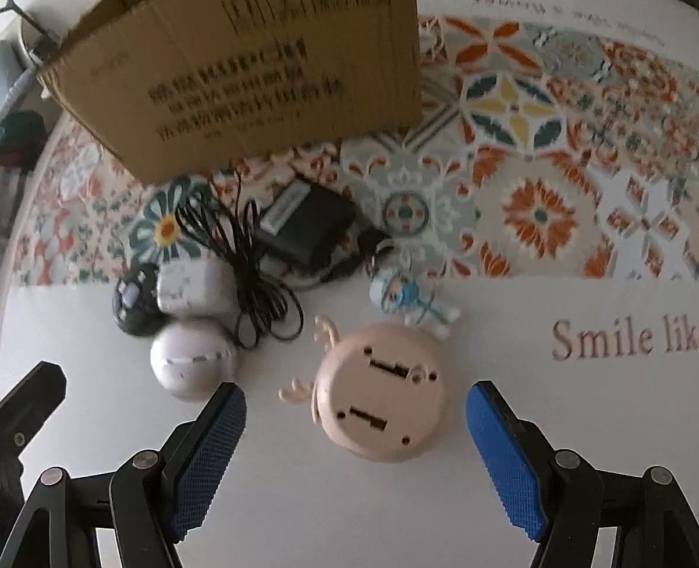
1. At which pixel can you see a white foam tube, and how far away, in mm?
I can't see the white foam tube here.
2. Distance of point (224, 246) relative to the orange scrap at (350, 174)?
I can't answer that: there isn't an orange scrap in the photo.
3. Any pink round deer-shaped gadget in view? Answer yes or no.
Yes
